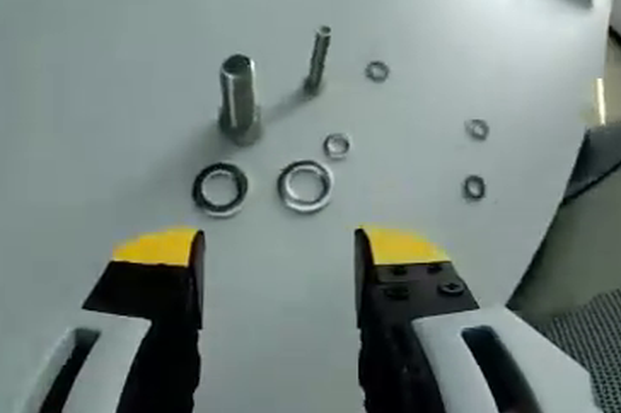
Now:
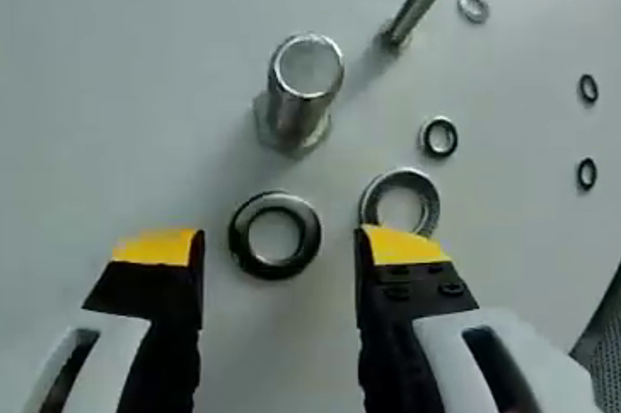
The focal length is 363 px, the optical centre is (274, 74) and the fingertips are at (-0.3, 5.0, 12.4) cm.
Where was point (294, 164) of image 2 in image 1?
[239, 150]
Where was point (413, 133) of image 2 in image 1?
[319, 142]
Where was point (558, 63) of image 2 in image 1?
[449, 110]
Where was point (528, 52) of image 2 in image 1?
[420, 100]
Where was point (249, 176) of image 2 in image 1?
[208, 156]
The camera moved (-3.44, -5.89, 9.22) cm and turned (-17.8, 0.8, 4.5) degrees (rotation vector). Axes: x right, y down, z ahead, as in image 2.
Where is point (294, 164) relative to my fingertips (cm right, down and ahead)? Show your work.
Same point in image 1: (239, 150)
Lens distortion: small
Corrected for the turn = (239, 150) rotated by (17.8, -0.8, -4.5) degrees = (236, 39)
Disparity in y = 39 - 164 = -125 px
Pixels from centre = 39 - 74 = -35 px
Depth = (focal length · move down - pixels from centre · move ahead) / disparity = (363 · (-5.89) - (-35) · 9.22) / (-125) = (-2138.07 - (-322.7)) / (-125) = -1815.37 / (-125) = 14.5 cm
Right of the camera = (x - centre x) · depth / focal length = (294 - 274) · 14.5 / 363 = 0.8 cm
Down from the camera = (y - centre y) · depth / focal length = (164 - 74) · 14.5 / 363 = 3.6 cm
Offset = (right, down, depth) - fingertips = (0.8, 3.6, 14.5) - (-0.3, 5.0, 12.4) = (1.1, -1.4, 2.1) cm
Between the fingers? no
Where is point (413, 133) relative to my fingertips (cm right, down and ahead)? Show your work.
Same point in image 1: (319, 142)
Lens distortion: small
Corrected for the turn = (319, 142) rotated by (17.8, -0.8, -4.5) degrees = (314, 25)
Disparity in y = 25 - 133 = -108 px
Pixels from centre = 25 - 74 = -49 px
Depth = (focal length · move down - pixels from centre · move ahead) / disparity = (363 · (-5.89) - (-49) · 9.22) / (-108) = (-2138.07 - (-451.78)) / (-108) = -1686.29 / (-108) = 15.6 cm
Right of the camera ≈ 6.4 cm
Down from the camera ≈ 2.7 cm
Offset = (right, down, depth) - fingertips = (6.4, 2.7, 15.6) - (-0.3, 5.0, 12.4) = (6.7, -2.3, 3.2) cm
Between the fingers? no
